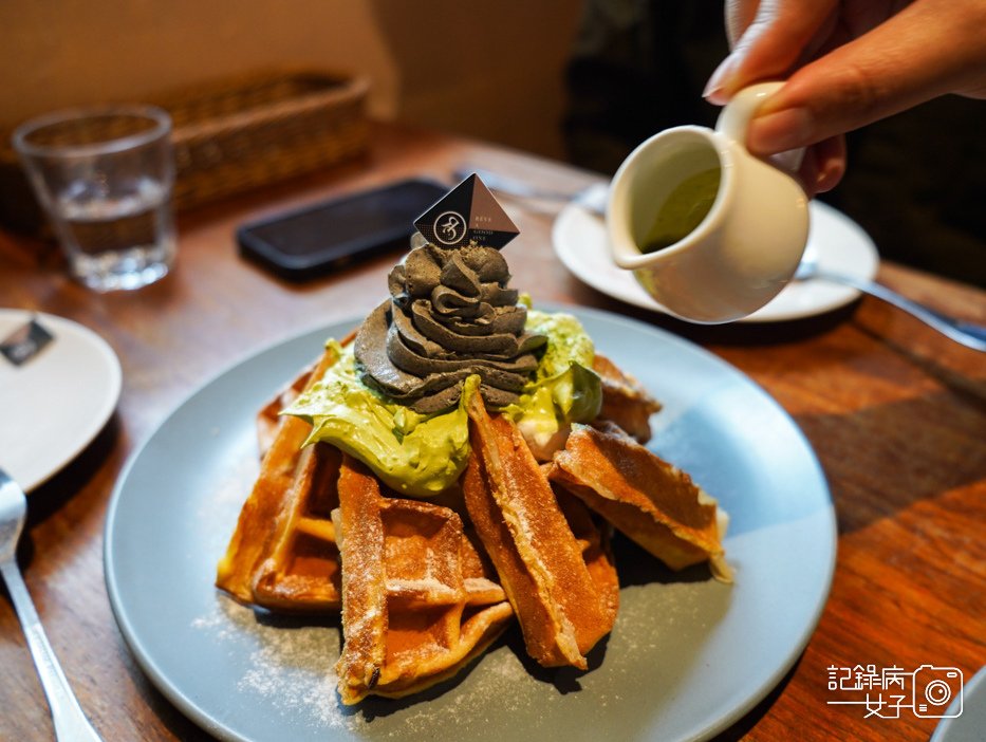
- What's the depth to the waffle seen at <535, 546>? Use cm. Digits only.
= 37.1
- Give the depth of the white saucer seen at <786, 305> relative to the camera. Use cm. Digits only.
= 51.5
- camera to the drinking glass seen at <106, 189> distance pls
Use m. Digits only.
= 0.584
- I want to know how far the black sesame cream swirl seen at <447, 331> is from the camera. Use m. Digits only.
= 0.390
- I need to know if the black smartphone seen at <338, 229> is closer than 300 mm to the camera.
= no
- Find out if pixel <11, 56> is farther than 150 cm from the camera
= no
